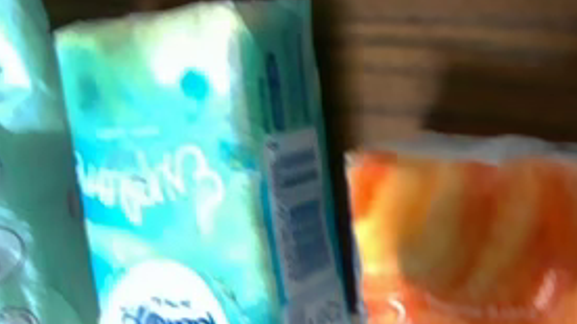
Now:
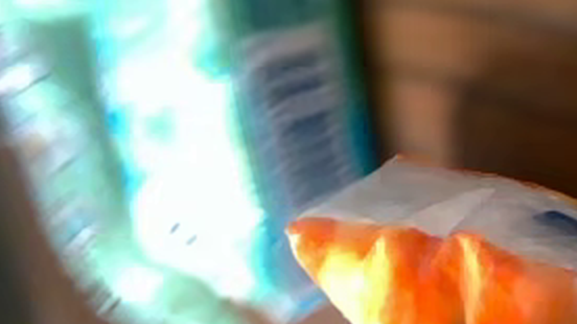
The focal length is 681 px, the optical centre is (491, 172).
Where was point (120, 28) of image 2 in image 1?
[126, 133]
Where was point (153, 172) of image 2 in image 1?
[145, 258]
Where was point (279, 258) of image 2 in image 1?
[283, 323]
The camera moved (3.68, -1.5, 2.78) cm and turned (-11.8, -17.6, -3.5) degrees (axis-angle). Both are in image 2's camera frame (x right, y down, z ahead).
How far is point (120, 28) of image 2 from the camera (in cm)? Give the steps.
Match in image 1: (126, 133)
Lens distortion: small
Corrected for the turn = (126, 133) rotated by (11.8, 17.6, 3.5) degrees = (363, -15)
Shift in x = 363 - 120 = 243 px
Pixels from centre = 363 - 491 = -128 px
Depth = (focal length * move right - pixels from centre * move ahead) / shift = (681 * 3.68 - (-128) * 2.78) / 243 = (2506.08 - (-355.84)) / 243 = 2861.92 / 243 = 11.8 cm
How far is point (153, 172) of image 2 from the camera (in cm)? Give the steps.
Match in image 1: (145, 258)
Lens distortion: small
Corrected for the turn = (145, 258) rotated by (11.8, 17.6, 3.5) degrees = (380, 102)
Shift in x = 380 - 153 = 227 px
Pixels from centre = 380 - 491 = -111 px
Depth = (focal length * move right - pixels from centre * move ahead) / shift = (681 * 3.68 - (-111) * 2.78) / 227 = (2506.08 - (-308.58)) / 227 = 2814.66 / 227 = 12.4 cm
